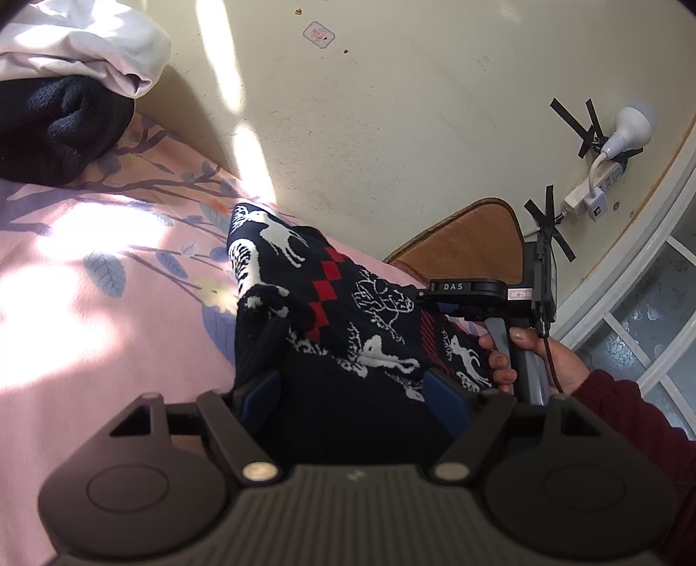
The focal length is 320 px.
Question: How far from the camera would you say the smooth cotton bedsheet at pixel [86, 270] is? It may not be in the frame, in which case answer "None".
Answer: Looks like 12.3 centimetres.

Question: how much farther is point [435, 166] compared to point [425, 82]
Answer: Just about 7.5 centimetres.

